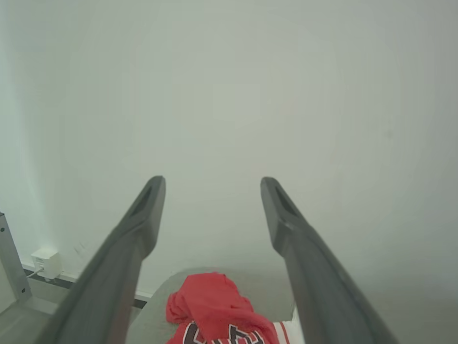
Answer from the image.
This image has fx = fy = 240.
The socket @ (47,265) is approximately 94 mm in width.
The scene depth at the socket @ (47,265) is 835 mm.
